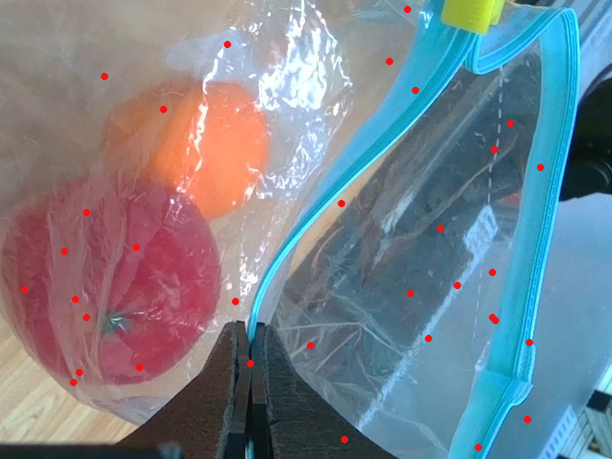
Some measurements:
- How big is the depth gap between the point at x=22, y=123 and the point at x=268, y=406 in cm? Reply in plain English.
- The front-to-back separation from the point at x=268, y=406 back to the point at x=22, y=123 is 19.7 centimeters.
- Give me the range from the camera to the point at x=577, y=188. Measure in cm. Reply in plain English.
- The point at x=577, y=188 lies at roughly 47.3 centimeters from the camera.
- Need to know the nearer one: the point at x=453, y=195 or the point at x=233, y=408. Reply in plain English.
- Between the point at x=453, y=195 and the point at x=233, y=408, the one that comes first in depth is the point at x=233, y=408.
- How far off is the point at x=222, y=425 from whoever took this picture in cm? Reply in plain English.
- The point at x=222, y=425 lies at roughly 8.1 centimeters from the camera.
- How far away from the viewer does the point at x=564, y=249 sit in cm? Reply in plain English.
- The range from the camera to the point at x=564, y=249 is 71.2 centimeters.
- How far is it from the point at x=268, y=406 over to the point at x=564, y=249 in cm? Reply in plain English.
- The vector from the point at x=268, y=406 to the point at x=564, y=249 has a length of 69.3 centimeters.
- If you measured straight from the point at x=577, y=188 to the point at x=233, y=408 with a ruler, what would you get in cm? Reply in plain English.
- The straight-line distance between the point at x=577, y=188 and the point at x=233, y=408 is 44.5 centimeters.
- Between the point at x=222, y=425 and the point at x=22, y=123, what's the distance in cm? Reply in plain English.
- The Euclidean distance from the point at x=222, y=425 to the point at x=22, y=123 measures 25.7 centimeters.
